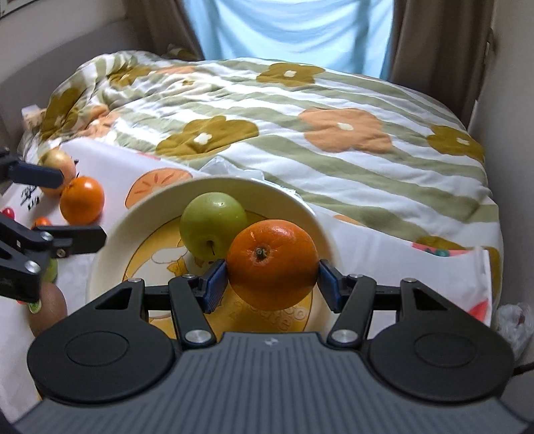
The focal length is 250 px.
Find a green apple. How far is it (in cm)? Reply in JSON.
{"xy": [214, 230], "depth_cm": 17.5}
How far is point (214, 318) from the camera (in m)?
0.170
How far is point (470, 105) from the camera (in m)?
0.838
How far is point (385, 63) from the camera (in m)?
1.061
